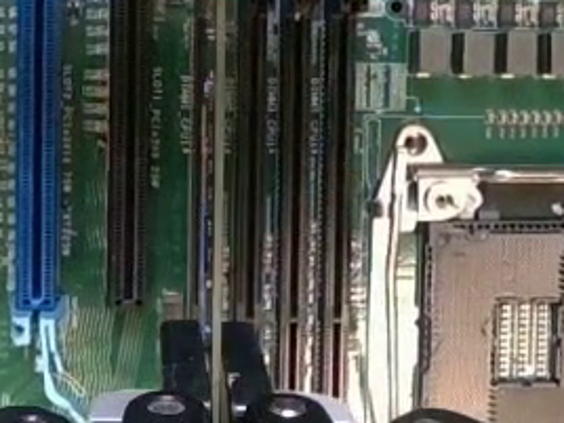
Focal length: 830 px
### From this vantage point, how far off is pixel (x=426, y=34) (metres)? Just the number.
0.20

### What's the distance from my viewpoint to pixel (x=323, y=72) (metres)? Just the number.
0.19

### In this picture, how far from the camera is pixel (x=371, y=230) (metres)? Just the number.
0.20

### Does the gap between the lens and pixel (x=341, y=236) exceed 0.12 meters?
Yes.

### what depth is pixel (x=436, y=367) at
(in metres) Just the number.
0.21

